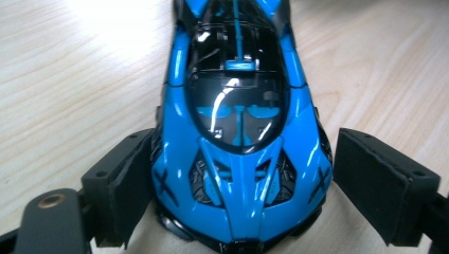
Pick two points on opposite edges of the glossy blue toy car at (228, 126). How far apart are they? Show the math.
True size ≈ 5.8 cm
Edges: (157, 126), (320, 126)
Size in the image = 320 - 157 = 163 px
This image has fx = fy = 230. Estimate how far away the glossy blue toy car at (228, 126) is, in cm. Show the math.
Depth = focal length × true size / size in the image = 230 × 5.8 / 163 = 8.2 cm
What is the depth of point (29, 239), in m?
0.047
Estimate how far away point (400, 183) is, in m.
0.061
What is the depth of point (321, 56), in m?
0.149
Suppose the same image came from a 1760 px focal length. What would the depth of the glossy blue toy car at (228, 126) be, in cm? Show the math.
Depth = focal length × true size / size in the image = 1760 × 5.8 / 163 = 62.6 cm
